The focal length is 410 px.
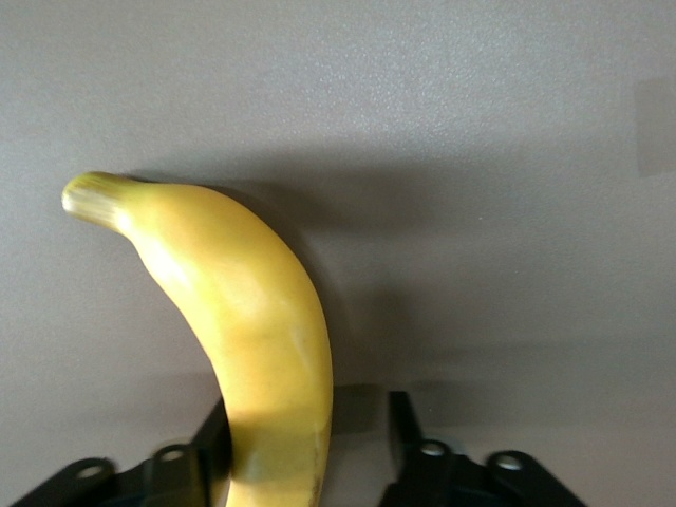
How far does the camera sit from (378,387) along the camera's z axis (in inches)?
6.18

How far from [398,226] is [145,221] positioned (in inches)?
3.20

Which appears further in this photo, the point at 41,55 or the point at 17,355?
the point at 17,355

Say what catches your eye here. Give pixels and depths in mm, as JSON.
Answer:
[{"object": "banana", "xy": [248, 339], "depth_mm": 121}]

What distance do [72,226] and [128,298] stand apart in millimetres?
33

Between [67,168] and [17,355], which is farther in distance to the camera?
[17,355]

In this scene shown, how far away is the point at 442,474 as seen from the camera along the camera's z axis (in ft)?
0.335

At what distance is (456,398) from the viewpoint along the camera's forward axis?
0.156 metres

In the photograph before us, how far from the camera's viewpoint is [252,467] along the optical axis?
12.9cm

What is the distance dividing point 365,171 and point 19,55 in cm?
12.1

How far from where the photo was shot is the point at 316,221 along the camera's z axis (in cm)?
14.2

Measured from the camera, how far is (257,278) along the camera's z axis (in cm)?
12.2

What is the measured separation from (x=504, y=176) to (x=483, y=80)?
3.1 centimetres

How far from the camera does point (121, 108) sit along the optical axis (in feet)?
0.447

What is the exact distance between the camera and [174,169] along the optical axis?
141 millimetres

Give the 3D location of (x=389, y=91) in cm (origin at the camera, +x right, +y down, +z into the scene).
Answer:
(1.5, -5.3, 12.9)

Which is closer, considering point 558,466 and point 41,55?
point 41,55

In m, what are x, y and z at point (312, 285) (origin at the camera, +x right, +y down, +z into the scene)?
(-0.010, 0.009, 0.138)
